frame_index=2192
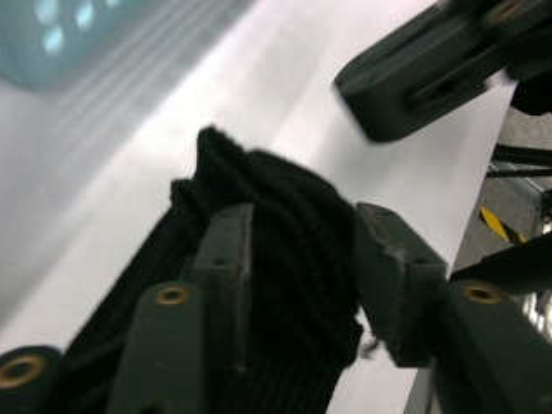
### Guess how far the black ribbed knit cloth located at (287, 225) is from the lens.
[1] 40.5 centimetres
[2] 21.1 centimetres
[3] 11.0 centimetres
3

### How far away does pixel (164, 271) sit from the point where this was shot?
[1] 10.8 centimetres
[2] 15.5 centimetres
1

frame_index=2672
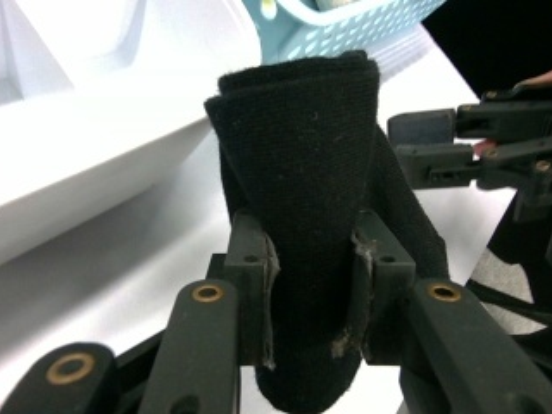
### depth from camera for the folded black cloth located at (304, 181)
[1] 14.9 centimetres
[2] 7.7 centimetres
2

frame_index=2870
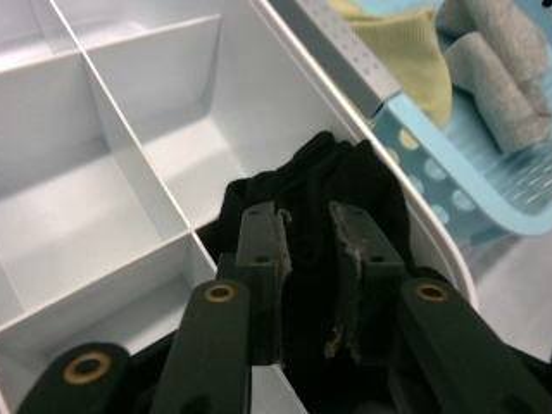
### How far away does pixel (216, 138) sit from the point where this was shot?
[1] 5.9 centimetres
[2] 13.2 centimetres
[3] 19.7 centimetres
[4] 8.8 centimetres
3

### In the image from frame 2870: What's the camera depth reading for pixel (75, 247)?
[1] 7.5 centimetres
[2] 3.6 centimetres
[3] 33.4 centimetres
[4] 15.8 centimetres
4

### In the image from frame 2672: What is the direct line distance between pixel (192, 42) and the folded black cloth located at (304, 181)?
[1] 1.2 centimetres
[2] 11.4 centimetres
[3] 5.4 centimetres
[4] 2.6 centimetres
2

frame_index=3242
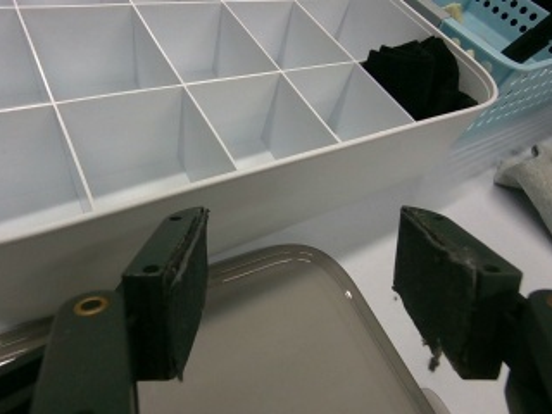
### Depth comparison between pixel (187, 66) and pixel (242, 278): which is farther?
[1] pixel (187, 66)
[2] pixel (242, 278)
1

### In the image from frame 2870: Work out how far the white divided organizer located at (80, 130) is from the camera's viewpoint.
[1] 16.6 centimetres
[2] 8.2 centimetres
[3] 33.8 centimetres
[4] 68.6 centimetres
1

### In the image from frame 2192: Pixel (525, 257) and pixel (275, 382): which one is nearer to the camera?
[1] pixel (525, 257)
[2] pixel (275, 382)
2

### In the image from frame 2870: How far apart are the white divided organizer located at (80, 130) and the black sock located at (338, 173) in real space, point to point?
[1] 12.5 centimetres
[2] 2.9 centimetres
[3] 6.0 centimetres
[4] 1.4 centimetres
1

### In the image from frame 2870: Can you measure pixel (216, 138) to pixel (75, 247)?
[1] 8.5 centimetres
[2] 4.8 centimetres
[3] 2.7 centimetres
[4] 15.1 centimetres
1

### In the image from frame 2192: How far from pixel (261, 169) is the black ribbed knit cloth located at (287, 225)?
2.0 centimetres

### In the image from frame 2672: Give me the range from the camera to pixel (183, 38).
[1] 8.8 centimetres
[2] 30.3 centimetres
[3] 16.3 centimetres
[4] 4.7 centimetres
3

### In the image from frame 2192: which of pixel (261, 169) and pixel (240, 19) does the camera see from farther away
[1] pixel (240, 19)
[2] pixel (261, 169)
1

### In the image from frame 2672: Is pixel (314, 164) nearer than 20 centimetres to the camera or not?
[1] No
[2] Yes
2

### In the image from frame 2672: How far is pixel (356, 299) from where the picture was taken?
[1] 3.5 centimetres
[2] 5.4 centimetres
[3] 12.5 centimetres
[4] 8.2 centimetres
4

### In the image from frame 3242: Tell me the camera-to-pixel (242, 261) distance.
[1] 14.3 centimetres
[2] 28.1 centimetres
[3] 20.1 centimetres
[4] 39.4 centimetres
3

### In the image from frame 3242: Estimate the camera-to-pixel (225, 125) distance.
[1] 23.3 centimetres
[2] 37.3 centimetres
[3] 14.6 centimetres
1

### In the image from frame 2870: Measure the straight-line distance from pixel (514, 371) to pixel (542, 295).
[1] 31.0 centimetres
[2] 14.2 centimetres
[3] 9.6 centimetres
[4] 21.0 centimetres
4

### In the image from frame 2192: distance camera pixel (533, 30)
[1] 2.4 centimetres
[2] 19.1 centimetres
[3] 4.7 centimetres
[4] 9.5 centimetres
4

